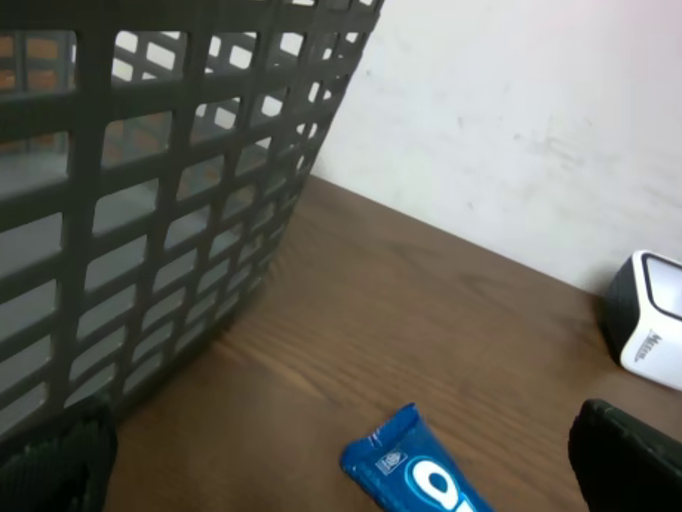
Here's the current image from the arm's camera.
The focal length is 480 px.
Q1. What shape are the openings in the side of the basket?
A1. Rectangular with rounded corners

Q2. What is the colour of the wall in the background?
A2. The wall is white.

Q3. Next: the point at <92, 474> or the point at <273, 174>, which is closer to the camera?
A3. the point at <92, 474>

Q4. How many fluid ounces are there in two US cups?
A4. There are 16 US fluid ounces in two US cups.

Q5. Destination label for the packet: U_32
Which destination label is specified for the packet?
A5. U_32

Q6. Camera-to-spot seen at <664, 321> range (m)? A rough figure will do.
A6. 0.45 meters

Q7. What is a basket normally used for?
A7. Holding or carrying items

